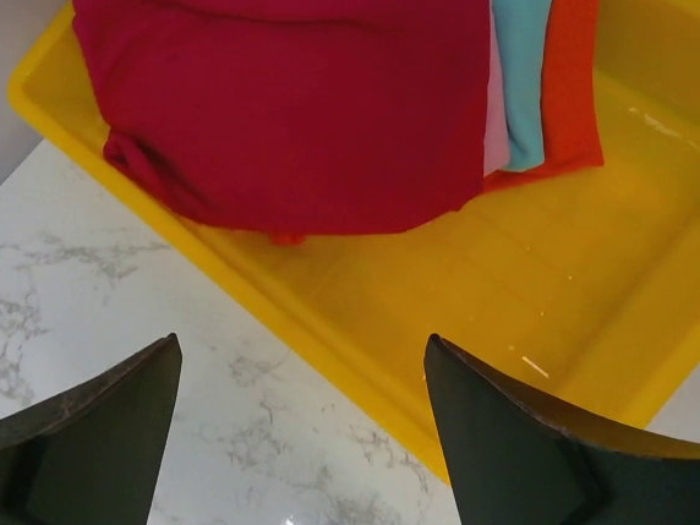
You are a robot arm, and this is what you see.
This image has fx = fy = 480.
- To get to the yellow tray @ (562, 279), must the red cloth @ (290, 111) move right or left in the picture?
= right
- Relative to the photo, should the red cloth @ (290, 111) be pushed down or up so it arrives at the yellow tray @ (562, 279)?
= down
